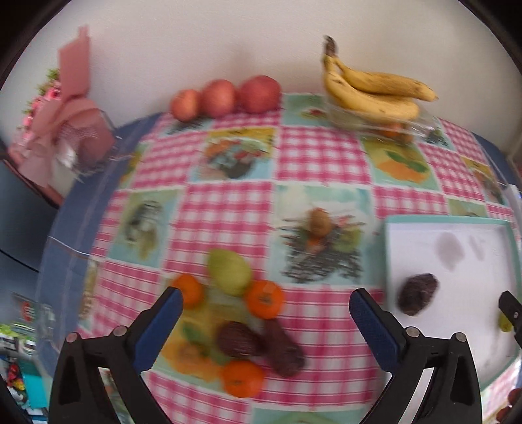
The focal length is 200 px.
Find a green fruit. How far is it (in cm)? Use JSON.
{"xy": [229, 271], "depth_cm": 16.7}
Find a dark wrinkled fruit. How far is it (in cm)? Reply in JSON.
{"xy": [417, 292], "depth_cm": 13.1}
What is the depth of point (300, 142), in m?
0.26
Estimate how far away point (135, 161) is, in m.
0.31
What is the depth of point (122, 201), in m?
0.27
